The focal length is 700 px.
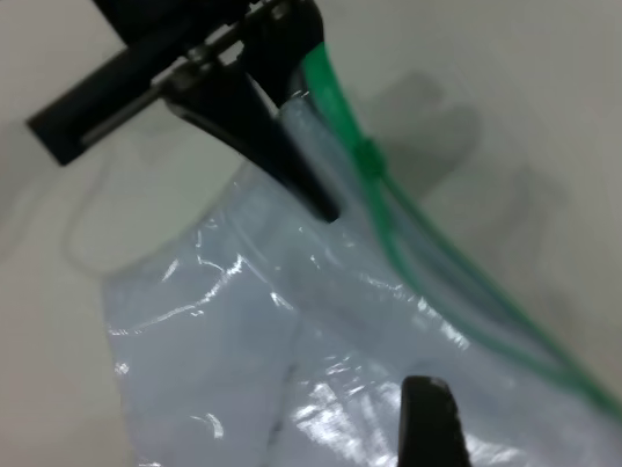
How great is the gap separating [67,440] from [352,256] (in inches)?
6.56

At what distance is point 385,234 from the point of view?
1.098 ft

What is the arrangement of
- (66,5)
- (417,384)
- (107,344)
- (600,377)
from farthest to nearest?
(66,5), (107,344), (600,377), (417,384)

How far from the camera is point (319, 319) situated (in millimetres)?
335

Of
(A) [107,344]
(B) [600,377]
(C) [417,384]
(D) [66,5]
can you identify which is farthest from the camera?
(D) [66,5]

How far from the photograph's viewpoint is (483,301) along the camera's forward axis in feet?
1.03

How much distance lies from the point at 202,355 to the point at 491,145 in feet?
0.57

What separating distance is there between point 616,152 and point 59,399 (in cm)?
29.3

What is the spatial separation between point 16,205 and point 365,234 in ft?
0.70

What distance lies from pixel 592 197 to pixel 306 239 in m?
0.13

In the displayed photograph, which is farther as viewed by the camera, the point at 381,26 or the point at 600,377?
the point at 381,26

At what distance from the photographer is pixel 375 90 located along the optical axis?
0.37 meters

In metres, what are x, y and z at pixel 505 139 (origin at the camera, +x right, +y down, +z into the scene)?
(0.093, -0.045, 0.339)

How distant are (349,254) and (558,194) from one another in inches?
3.89

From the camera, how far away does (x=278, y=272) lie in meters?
0.35

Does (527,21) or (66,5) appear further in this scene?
(66,5)

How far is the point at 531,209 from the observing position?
32.2 cm

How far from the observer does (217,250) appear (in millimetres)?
364

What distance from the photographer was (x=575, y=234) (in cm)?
31.3

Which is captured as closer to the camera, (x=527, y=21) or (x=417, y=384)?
(x=417, y=384)

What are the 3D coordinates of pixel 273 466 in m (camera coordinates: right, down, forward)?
(-0.017, 0.104, 0.316)

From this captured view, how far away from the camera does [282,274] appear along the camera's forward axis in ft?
1.13

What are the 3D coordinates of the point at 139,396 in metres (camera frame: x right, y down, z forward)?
(-0.084, 0.080, 0.347)
